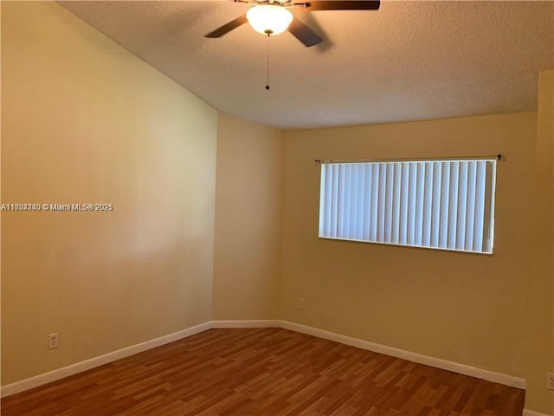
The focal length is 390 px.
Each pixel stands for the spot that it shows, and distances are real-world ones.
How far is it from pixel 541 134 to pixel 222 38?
2365mm

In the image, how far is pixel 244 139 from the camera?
4.55 m

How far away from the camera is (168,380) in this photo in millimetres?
3180

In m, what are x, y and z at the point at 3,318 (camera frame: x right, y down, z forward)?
(-1.92, 0.78, 2.73)

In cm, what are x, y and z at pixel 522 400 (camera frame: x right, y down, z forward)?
(192, 150, 304)

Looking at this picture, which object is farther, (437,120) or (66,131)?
(437,120)

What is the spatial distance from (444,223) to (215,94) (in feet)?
8.43

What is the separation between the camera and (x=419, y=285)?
149 inches

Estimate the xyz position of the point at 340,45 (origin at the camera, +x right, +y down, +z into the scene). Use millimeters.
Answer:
(438, -1117, 2678)

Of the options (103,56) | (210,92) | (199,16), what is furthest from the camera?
(210,92)

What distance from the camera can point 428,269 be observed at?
373cm

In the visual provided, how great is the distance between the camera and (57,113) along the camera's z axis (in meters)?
2.99

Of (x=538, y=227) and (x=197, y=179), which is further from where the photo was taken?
(x=197, y=179)

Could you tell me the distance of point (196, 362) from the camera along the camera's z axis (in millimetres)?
3555

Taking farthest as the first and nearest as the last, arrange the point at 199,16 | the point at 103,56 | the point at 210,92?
the point at 210,92, the point at 103,56, the point at 199,16

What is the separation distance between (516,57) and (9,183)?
3526 mm

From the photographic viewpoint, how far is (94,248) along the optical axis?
3.30m

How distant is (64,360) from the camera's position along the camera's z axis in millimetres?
3113

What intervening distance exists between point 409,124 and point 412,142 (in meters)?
0.19

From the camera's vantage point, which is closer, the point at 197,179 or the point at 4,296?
the point at 4,296

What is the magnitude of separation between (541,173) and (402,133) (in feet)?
4.68

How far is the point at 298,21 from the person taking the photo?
6.61 ft

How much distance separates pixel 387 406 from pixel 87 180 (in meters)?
2.95
